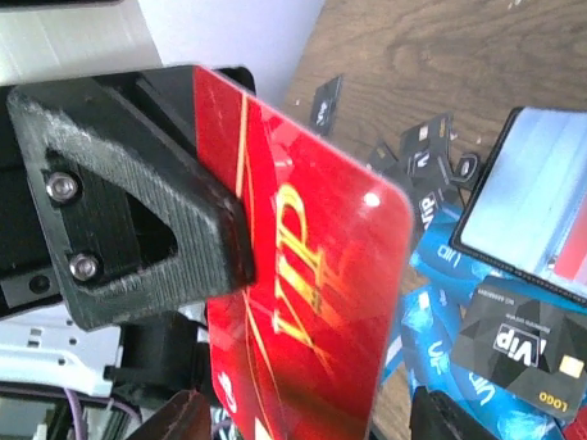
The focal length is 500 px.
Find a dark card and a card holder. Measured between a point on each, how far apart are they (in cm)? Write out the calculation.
Dark card: pixel (533, 348), depth ~ 27.5 cm
Card holder: pixel (528, 257), depth ~ 28.7 cm
Difference across the image ~ 5.0 cm
Depth difference = 28.7 - 27.5 = 1.2 cm
Total distance = sqrt(difference across the image**2 + depth difference**2) = sqrt(5.0**2 + 1.2**2) = 5.1 cm
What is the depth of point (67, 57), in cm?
13.6
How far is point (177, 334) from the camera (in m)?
0.451
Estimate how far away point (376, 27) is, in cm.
53.1
